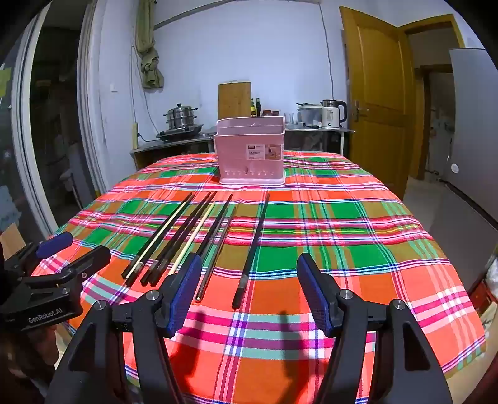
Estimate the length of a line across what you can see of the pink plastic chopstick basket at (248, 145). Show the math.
Real size ≈ 14.1 cm
Edge pixels: (215, 151), (283, 150)
Size in pixels = √((283 - 215)² + (151 - 150)²) = 68 px
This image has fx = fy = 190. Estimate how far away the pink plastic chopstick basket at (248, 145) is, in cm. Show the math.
Distance from the camera = focal length · real size / size in pixels = 190 · 14.1 / 68 = 39.4 cm
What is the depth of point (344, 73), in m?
1.375
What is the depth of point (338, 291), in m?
0.076
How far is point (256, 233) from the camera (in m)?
0.255
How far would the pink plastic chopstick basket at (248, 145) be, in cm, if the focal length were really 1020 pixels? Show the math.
Distance from the camera = focal length · real size / size in pixels = 1020 · 14.1 / 68 = 211.5 cm
